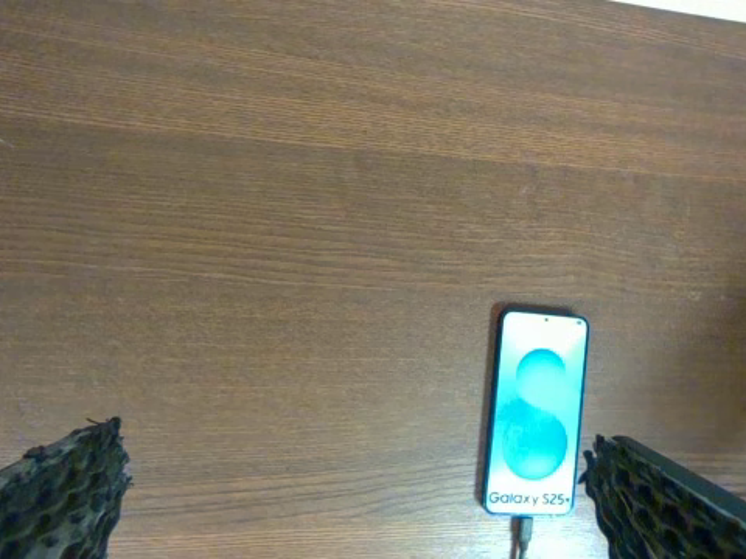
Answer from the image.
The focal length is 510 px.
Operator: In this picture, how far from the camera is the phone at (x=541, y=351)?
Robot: 39.6 cm
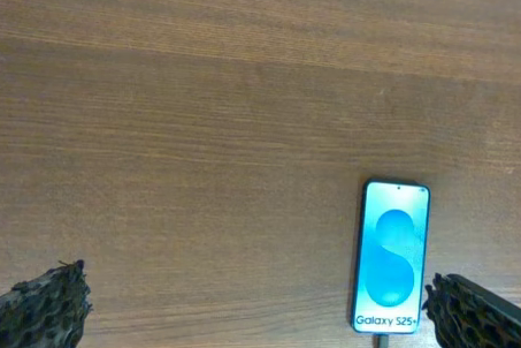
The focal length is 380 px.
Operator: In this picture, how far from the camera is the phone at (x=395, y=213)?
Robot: 39.6 cm
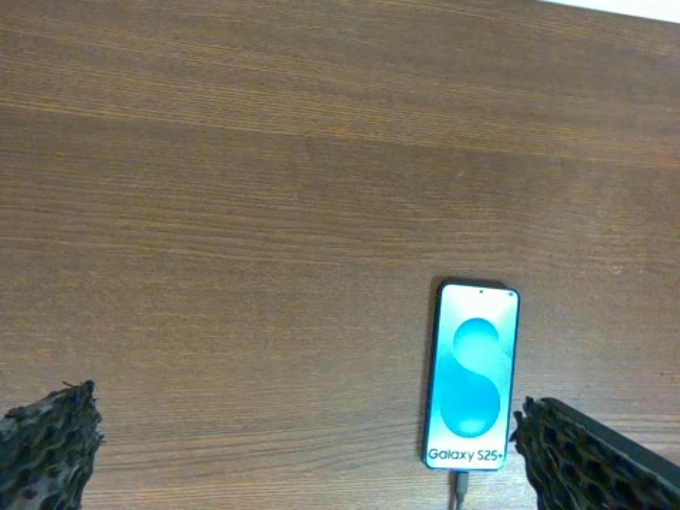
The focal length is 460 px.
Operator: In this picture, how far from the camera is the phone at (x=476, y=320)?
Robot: 39.6 cm
